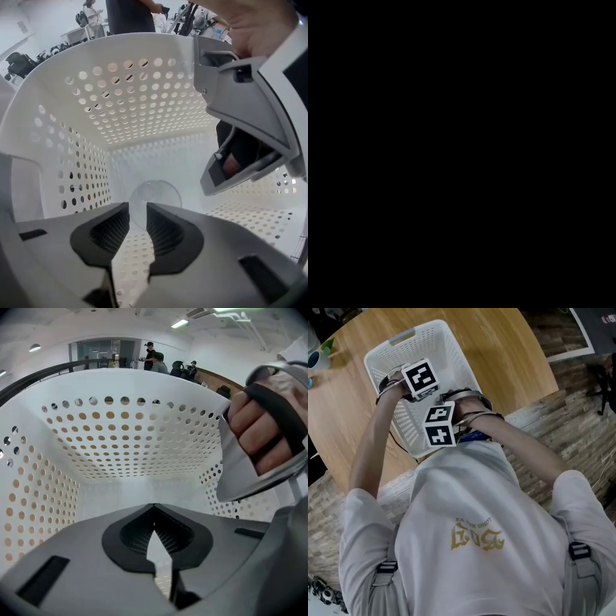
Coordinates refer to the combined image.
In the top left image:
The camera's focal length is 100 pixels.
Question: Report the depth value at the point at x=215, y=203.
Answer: approx. 228 millimeters

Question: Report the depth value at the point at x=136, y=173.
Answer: approx. 230 millimeters

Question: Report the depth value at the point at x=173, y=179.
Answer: approx. 239 millimeters

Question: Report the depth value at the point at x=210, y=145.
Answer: approx. 266 millimeters

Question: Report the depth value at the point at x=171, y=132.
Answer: approx. 239 millimeters

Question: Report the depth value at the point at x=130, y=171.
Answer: approx. 229 millimeters

